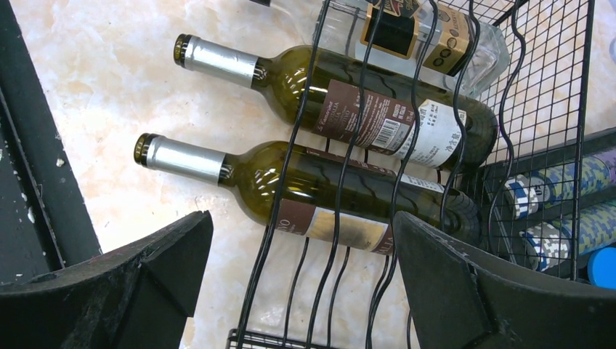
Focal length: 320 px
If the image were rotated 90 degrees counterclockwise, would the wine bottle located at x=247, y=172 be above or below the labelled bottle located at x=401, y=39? below
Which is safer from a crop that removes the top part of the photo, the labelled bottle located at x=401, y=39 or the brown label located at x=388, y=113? the brown label
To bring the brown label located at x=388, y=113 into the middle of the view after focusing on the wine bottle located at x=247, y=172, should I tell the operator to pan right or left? right
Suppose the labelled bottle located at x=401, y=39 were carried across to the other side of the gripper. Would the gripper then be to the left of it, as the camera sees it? no
